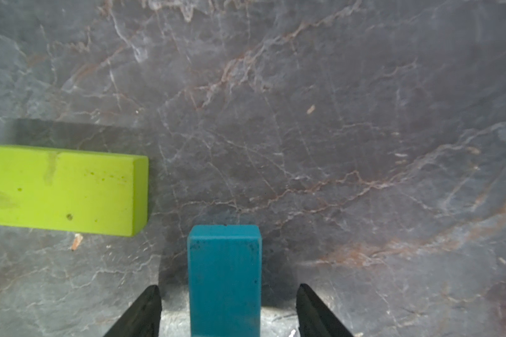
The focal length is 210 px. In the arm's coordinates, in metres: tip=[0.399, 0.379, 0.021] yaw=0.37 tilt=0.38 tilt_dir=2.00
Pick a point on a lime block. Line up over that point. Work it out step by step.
Lime block: at (60, 189)
Where the gripper would land: (230, 302)
Gap right in the picture ≈ -0.068 m
Gap up in the picture ≈ 0.049 m
Picture right, in the arm's axes = (cos(yaw), sin(yaw)) = (cos(0.37), sin(0.37)) = (0.932, 0.362)
Picture up, in the arm's axes = (-sin(yaw), cos(yaw)) = (-0.362, 0.932)
Move = gap right × picture right + gap up × picture up = -0.068 × (0.932, 0.362) + 0.049 × (-0.362, 0.932) = (-0.081, 0.021) m
New position = tip + move = (0.399, 0.379) + (-0.081, 0.021) = (0.318, 0.400) m
Distance to move = √((-0.081)² + 0.021²) = 0.084 m
Lined up already (within 0.02 m)? 0.084 ≥ 0.02, so no
